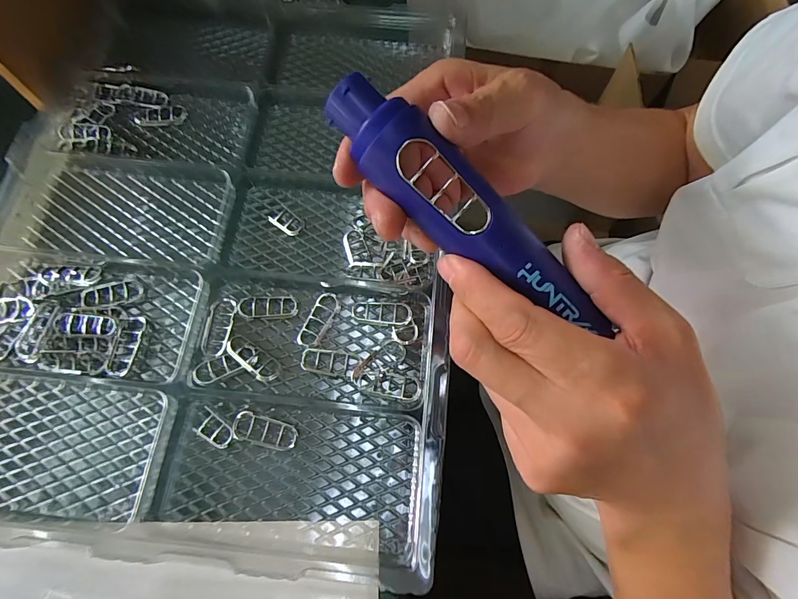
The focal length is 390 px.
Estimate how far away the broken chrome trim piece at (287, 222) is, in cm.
38.2
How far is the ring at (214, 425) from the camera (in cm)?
31.8
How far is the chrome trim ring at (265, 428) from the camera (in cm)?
31.7
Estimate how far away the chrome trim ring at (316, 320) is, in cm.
34.9
